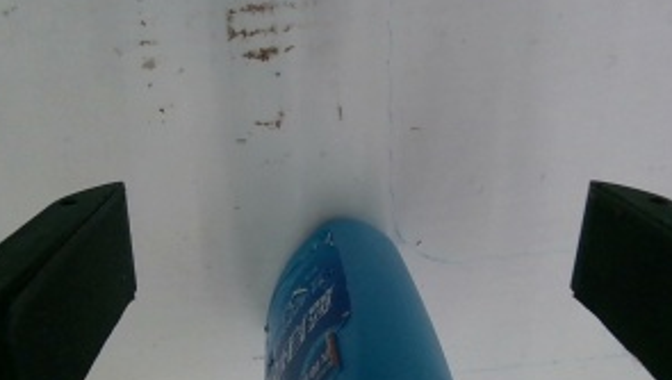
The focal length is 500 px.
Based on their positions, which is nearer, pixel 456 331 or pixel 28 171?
pixel 28 171

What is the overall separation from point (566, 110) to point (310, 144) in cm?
13.2

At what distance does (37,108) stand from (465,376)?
279 millimetres

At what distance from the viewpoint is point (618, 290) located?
0.301 feet

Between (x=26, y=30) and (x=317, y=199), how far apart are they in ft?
0.53

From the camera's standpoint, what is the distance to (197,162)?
0.817ft

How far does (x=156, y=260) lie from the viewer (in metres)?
0.26

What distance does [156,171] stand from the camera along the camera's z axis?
0.25 meters

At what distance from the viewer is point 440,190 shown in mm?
266

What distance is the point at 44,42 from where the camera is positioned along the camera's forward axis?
0.737ft

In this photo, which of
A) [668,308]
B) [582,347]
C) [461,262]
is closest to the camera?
[668,308]

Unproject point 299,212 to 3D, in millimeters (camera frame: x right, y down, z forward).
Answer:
(-20, 12, 262)

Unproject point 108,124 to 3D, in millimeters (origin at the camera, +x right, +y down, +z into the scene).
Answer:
(-113, -33, 239)

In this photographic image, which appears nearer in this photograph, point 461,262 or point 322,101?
point 322,101

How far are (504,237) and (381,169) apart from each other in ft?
0.26

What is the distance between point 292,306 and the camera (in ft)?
0.74

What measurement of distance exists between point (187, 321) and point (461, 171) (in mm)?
171

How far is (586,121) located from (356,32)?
0.423 ft

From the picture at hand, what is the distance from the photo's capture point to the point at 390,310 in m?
0.19

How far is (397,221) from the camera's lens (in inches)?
10.59

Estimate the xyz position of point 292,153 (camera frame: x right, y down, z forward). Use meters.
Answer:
(-0.022, -0.019, 0.252)

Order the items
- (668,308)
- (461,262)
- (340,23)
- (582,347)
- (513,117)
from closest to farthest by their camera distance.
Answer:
1. (668,308)
2. (340,23)
3. (513,117)
4. (461,262)
5. (582,347)

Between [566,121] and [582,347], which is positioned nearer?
[566,121]
